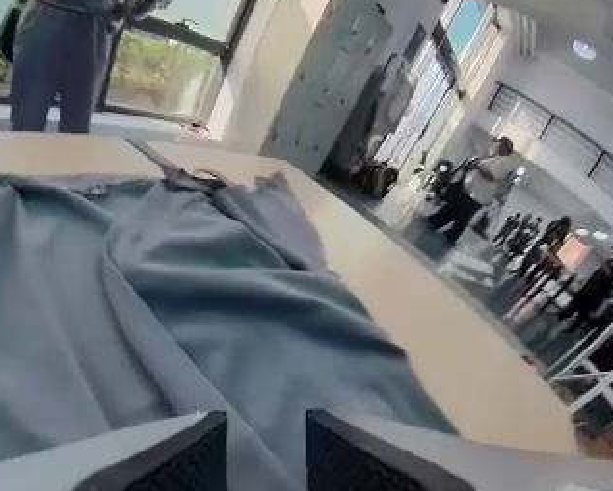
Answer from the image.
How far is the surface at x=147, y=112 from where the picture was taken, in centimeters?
About 190.3 cm.
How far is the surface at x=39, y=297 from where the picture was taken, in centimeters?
About 14.9 cm.
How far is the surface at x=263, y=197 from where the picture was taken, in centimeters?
About 53.0 cm.
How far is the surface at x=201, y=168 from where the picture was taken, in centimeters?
About 51.4 cm.
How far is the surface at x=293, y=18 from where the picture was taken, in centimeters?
About 171.1 cm.
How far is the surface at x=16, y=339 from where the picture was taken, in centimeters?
About 11.6 cm.
